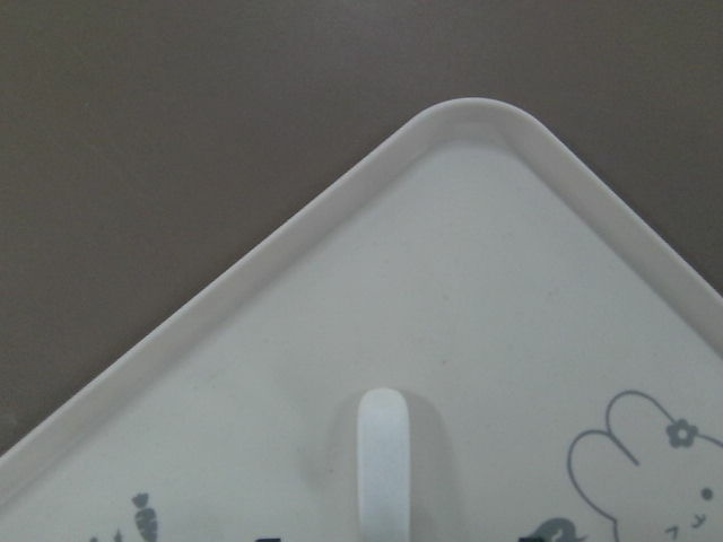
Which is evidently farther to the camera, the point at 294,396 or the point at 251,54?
the point at 251,54

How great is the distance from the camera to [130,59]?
0.694 feet

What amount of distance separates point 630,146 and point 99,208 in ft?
0.67

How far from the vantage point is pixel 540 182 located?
19.9cm

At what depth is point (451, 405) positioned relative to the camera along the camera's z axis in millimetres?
183

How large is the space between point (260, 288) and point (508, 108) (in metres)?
0.11

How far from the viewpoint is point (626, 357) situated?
0.19 meters

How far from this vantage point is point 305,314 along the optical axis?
189 mm

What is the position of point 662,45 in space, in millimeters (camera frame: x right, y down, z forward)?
(122, -93, 213)

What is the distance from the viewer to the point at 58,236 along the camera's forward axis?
196mm

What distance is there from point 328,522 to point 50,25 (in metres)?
0.22

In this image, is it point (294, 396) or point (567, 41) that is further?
point (567, 41)

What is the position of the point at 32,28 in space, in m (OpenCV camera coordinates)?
(-0.135, -0.101, 0.214)

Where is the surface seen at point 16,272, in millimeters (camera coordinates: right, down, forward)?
(-128, -1, 193)

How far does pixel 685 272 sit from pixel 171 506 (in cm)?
19.6

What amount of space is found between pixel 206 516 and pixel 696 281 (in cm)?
18.8

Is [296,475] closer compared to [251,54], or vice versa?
[296,475]

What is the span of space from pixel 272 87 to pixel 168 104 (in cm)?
4.1

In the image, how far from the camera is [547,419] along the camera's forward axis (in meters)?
0.18

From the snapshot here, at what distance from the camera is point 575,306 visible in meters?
0.19

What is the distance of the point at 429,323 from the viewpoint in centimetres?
18.9
